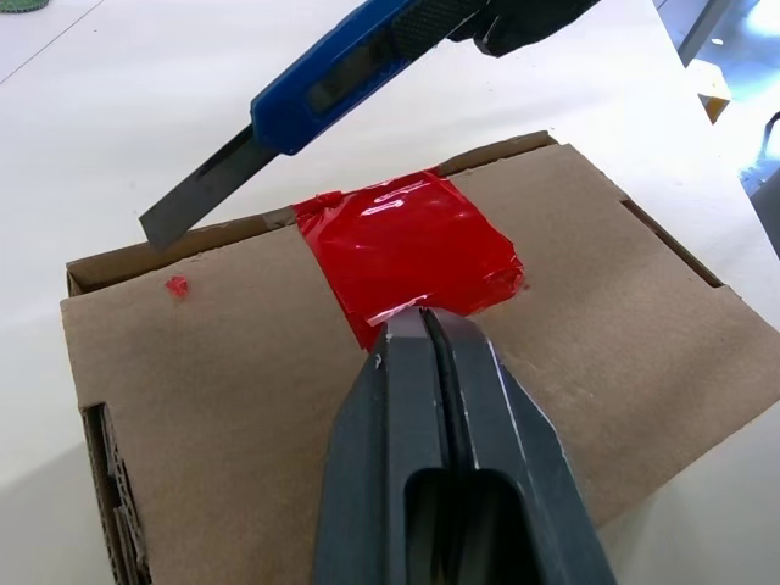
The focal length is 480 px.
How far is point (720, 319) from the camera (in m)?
0.116
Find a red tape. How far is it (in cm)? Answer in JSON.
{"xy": [402, 243], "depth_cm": 12.3}
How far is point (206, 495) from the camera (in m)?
0.084
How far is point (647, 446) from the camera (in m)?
0.095
